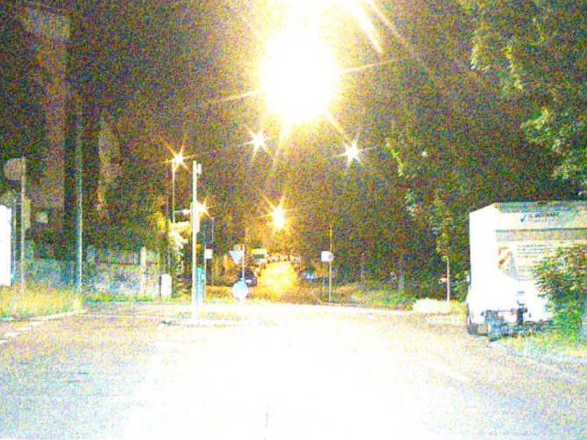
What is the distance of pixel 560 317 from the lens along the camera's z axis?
95.6 feet

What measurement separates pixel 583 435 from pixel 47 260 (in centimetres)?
5547

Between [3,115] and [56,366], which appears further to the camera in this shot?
[3,115]

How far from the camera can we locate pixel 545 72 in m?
27.2

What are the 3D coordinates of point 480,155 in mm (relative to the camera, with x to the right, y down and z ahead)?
(5581, -1849, 42575)

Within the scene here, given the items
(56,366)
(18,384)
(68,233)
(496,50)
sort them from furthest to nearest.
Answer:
(68,233) → (496,50) → (56,366) → (18,384)

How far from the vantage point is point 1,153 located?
162 feet

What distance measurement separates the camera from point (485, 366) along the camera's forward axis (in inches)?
958

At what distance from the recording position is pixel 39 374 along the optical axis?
2049 cm

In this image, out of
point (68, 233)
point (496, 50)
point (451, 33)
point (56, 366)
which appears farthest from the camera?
point (68, 233)

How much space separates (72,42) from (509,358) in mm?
51129

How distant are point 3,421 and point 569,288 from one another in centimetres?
1731

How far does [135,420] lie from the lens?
1459cm

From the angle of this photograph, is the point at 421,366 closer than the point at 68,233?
Yes

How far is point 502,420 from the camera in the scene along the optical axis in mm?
15395

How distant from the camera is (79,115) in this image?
227ft

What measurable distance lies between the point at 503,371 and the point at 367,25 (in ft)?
77.1

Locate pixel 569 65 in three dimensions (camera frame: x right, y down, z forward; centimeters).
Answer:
(586, -312, 3015)

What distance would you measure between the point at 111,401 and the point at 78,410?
0.99m

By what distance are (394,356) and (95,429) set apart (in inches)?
524

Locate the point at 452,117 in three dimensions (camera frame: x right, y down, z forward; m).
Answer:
(4.76, -2.92, 42.55)

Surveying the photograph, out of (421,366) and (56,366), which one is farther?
(421,366)

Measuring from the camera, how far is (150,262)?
7414 cm
